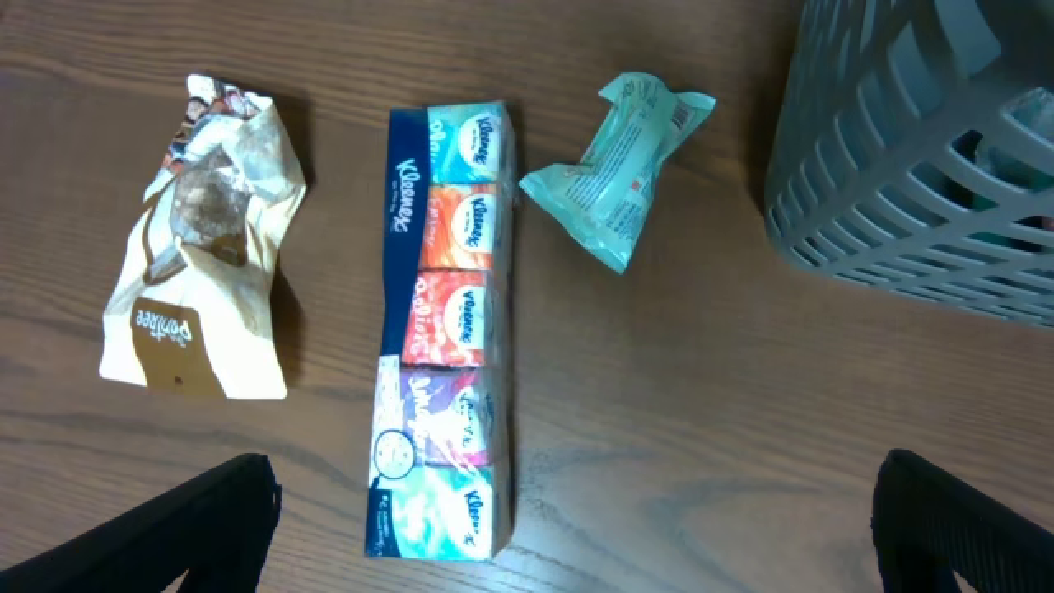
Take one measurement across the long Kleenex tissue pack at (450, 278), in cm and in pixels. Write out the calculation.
Actual size: about 26.2 cm
Edge pixels: (436, 559), (460, 105)
Apparent size = sqrt((460 - 436)^2 + (559 - 105)^2) = 455 px
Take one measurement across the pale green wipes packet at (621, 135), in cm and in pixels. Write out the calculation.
Actual size: about 11.1 cm
Edge pixels: (569, 231), (655, 76)
Apparent size = sqrt((655 - 569)^2 + (231 - 76)^2) = 177 px
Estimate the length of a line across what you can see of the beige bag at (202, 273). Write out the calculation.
Actual size: about 22.3 cm
Edge pixels: (191, 392), (221, 82)
Apparent size = sqrt((221 - 191)^2 + (392 - 82)^2) = 311 px
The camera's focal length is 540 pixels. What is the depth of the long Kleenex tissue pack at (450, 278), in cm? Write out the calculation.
Distance = focal length * actual size / apparent size = 540 * 26.2 / 455 = 31.1 cm
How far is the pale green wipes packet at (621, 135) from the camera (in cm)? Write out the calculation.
Distance = focal length * actual size / apparent size = 540 * 11.1 / 177 = 33.9 cm
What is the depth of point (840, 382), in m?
0.33
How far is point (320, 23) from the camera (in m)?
0.41
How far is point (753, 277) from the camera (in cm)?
34.9
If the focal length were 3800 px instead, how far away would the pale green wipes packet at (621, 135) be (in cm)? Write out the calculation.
Distance = focal length * actual size / apparent size = 3800 * 11.1 / 177 = 238.3 cm
